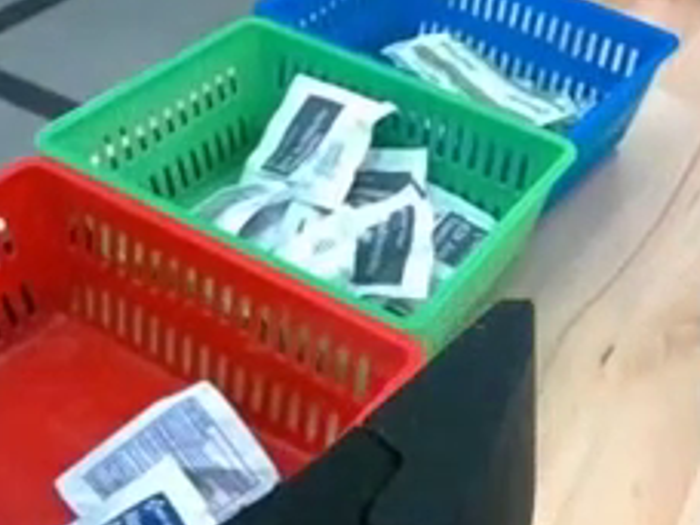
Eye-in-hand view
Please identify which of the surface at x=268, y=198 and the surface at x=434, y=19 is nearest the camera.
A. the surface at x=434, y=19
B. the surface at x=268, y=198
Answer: B.
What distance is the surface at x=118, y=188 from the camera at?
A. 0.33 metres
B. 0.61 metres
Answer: A.
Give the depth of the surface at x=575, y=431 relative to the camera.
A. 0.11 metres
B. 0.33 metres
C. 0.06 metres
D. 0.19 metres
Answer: B.
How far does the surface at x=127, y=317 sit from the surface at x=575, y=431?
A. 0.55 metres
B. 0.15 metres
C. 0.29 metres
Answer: B.
